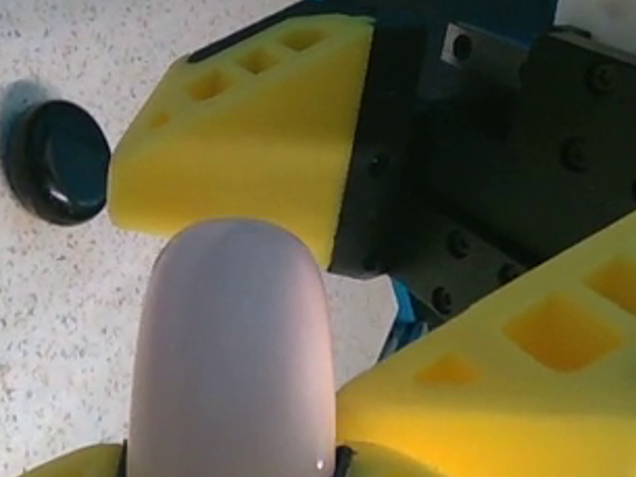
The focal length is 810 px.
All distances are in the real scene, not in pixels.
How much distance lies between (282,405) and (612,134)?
0.101 m

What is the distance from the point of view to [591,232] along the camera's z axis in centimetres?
15.8

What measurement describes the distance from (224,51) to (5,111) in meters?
0.158

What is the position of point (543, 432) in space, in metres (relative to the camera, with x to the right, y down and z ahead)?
(0.023, 0.020, 0.089)

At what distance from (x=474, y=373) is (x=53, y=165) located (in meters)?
0.229

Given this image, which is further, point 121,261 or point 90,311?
point 121,261

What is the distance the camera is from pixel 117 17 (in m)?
0.377

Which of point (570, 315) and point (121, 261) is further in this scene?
point (121, 261)

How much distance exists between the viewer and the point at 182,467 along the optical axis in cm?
7.3

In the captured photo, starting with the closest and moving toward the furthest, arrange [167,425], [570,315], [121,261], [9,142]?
[167,425]
[570,315]
[9,142]
[121,261]

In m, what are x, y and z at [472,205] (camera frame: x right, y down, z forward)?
(0.033, -0.008, 0.183)

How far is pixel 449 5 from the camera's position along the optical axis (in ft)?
2.215

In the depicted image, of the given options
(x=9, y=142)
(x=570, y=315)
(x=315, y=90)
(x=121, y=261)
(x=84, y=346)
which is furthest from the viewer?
(x=121, y=261)

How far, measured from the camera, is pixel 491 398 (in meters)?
0.091

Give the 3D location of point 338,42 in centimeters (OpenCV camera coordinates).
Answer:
(0.4, -4.0, 16.6)

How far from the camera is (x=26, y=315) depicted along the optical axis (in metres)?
0.288

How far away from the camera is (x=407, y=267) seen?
0.656 ft

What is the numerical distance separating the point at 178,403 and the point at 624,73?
0.356ft

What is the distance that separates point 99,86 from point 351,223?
205mm

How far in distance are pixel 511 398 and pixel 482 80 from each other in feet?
0.366

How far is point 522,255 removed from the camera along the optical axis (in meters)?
0.172

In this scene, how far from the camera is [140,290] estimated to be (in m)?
0.359

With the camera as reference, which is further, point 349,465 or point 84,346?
point 84,346
